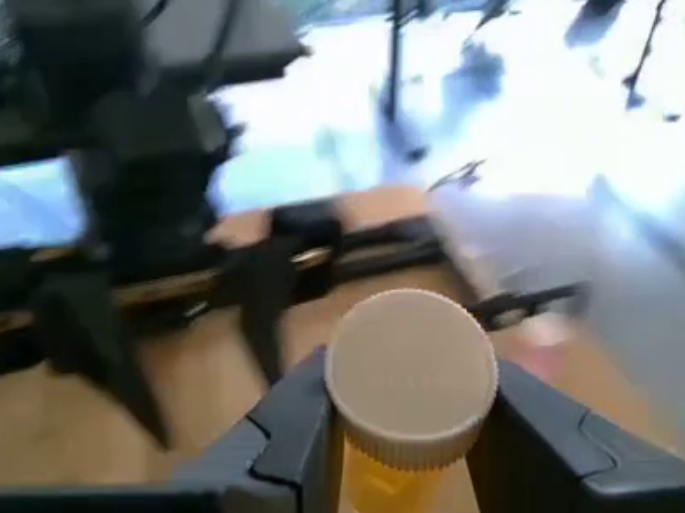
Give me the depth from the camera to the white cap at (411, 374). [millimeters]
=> Estimated at 83 mm.
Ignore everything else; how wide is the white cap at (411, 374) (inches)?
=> Probably around 1.0 in.
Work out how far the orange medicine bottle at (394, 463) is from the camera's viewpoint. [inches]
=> Looks like 3.3 in.
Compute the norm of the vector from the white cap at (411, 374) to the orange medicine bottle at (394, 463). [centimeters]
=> About 1.4 cm, straight-line.
